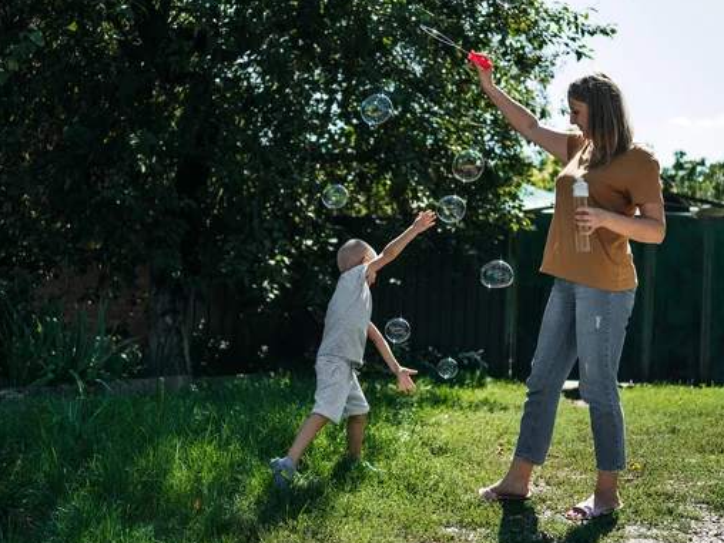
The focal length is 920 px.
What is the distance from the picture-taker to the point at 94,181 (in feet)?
25.4

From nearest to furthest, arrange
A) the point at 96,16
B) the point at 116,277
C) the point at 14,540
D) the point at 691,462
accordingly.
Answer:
the point at 14,540 → the point at 691,462 → the point at 96,16 → the point at 116,277

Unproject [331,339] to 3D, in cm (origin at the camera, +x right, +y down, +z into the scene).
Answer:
(-16, 36, 480)

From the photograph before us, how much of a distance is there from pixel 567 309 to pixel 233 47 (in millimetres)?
3931

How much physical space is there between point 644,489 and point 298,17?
4694 millimetres

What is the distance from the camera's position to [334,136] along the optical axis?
8426 millimetres

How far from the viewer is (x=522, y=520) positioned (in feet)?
13.6

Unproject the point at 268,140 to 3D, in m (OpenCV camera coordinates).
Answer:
(-0.78, -1.10, 7.72)

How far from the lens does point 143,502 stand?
3933mm

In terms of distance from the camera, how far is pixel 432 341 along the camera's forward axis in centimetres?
1110

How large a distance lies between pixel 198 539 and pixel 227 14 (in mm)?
5061

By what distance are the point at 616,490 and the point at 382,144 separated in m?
4.65

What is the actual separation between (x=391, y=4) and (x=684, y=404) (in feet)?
14.0

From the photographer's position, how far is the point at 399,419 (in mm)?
6272

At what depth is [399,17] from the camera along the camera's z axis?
766 cm

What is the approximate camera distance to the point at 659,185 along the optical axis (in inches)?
164

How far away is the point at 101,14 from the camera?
6.82m

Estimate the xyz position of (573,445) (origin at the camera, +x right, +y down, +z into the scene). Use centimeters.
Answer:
(137, 112, 594)

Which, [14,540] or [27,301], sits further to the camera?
[27,301]

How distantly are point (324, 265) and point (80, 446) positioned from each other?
4.67m

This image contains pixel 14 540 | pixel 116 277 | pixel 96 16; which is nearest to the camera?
pixel 14 540

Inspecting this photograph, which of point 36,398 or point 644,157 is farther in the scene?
point 36,398
